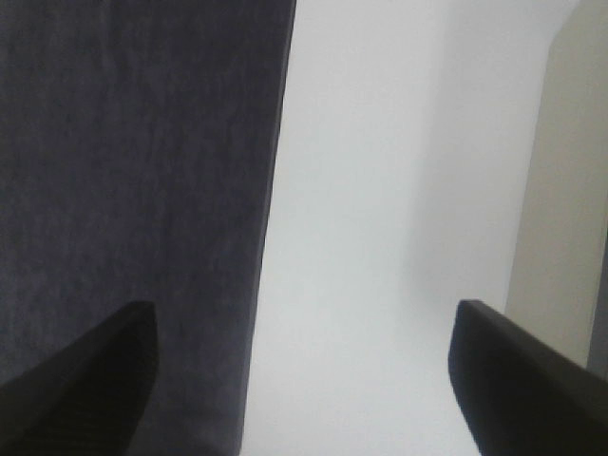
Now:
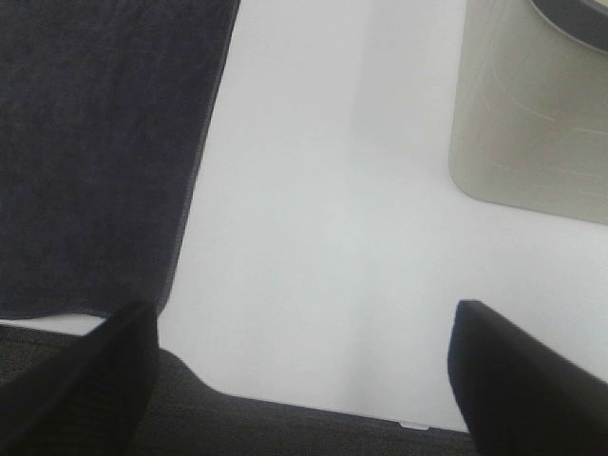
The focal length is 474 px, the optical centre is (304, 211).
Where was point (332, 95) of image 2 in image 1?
[386, 248]
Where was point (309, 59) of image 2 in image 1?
[363, 204]
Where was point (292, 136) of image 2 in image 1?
[348, 295]
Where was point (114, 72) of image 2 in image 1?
[179, 234]
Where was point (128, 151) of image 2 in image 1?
[200, 317]
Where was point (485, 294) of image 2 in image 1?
out of view
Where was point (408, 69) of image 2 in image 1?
[466, 216]
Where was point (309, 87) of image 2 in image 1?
[364, 239]
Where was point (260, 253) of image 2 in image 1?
[322, 417]
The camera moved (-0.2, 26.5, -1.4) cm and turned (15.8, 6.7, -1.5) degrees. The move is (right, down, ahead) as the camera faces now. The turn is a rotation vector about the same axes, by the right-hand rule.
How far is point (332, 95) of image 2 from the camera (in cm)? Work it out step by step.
Match in image 1: (386, 248)
Lens distortion: small
Without the rotation = (386, 248) rotated by (-15.8, -6.7, 1.5) degrees = (330, 386)
Parallax in y = 386 − 95 = 291 px
Pixels from centre = 386 − 211 = 175 px
Depth = (focal length × move down − pixels from centre × move ahead) / parallax = (474 × 26.5 − 175 × (-1.4)) / 291 = (12561 − (-245)) / 291 = 12806 / 291 = 44.0 cm
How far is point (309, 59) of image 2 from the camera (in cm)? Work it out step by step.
Match in image 1: (363, 204)
Lens distortion: small
Without the rotation = (363, 204) rotated by (-15.8, -6.7, 1.5) degrees = (306, 338)
Parallax in y = 338 − 59 = 279 px
Pixels from centre = 338 − 211 = 127 px
Depth = (focal length × move down − pixels from centre × move ahead) / parallax = (474 × 26.5 − 127 × (-1.4)) / 279 = (12561 − (-177.8)) / 279 = 12738.8 / 279 = 45.7 cm
